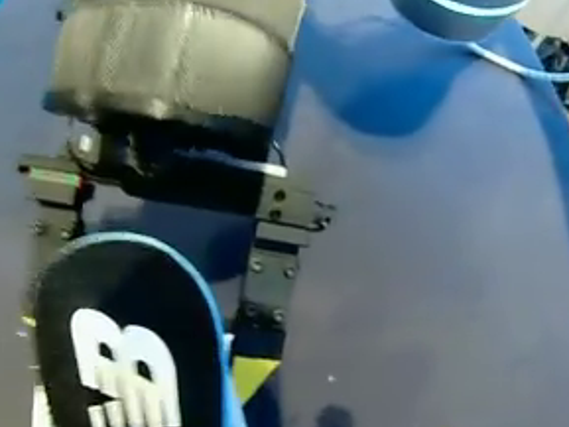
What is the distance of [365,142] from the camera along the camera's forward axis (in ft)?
1.007

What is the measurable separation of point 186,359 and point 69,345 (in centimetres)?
3.6

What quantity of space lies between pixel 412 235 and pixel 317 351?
0.106m

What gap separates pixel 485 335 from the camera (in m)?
0.250

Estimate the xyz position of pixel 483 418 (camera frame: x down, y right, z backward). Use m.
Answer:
(0.129, 0.128, -0.223)

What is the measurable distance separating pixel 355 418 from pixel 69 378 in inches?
6.51

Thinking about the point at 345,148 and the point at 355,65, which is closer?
the point at 345,148

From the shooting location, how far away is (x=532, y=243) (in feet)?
0.968

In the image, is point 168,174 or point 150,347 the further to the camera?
point 168,174

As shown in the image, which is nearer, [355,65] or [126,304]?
[126,304]

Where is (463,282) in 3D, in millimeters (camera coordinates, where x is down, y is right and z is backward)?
(45, 124, -266)

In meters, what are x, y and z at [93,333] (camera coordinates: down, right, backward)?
(0.032, -0.054, -0.105)

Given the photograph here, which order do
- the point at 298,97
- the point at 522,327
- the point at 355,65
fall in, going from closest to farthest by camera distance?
1. the point at 522,327
2. the point at 298,97
3. the point at 355,65

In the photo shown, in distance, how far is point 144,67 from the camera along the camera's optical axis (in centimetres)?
8.3

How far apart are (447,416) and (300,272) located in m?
0.130

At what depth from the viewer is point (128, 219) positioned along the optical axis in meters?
0.249

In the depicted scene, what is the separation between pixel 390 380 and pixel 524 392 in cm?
10.7

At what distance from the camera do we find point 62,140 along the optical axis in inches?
10.58

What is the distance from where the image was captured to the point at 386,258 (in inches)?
10.40

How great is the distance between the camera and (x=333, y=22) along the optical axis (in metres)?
0.374

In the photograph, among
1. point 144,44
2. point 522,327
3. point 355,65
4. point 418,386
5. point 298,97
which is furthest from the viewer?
point 355,65

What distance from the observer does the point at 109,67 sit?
0.084 metres

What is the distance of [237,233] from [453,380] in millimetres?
166
